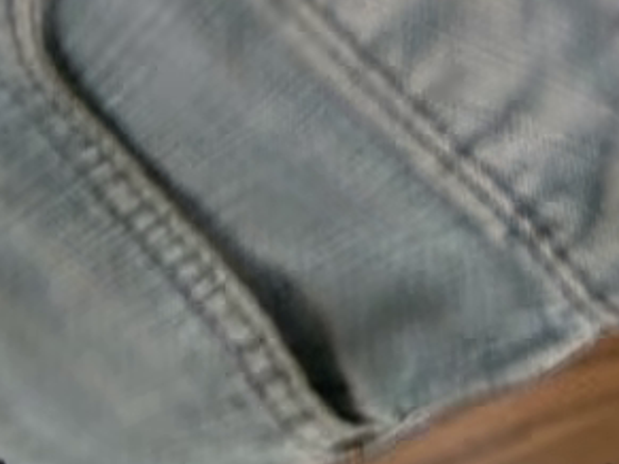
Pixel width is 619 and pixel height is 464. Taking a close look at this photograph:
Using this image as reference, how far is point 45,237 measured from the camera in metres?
0.13

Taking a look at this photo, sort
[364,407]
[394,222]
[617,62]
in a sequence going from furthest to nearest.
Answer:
1. [364,407]
2. [394,222]
3. [617,62]

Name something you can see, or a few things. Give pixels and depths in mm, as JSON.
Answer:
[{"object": "stitched pocket", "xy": [347, 139], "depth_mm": 115}]

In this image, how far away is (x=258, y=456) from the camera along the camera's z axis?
0.17m

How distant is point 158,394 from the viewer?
156mm

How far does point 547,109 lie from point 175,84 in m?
0.06

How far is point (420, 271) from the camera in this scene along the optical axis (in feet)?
0.43

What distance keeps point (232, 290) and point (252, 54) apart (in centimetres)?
4.9

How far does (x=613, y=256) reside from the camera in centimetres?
12.7

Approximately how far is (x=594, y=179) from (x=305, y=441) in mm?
90

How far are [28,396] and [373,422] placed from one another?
8.0 cm

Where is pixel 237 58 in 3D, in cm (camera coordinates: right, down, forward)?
(-1.1, -2.7, 10.7)

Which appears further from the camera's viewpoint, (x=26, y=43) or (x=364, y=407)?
(x=364, y=407)

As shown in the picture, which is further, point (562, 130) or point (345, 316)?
point (345, 316)

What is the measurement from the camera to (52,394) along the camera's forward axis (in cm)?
15.9

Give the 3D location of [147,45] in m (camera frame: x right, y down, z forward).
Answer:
(-0.025, -0.028, 0.106)

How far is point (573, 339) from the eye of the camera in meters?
0.14

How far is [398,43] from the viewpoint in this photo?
0.10 meters
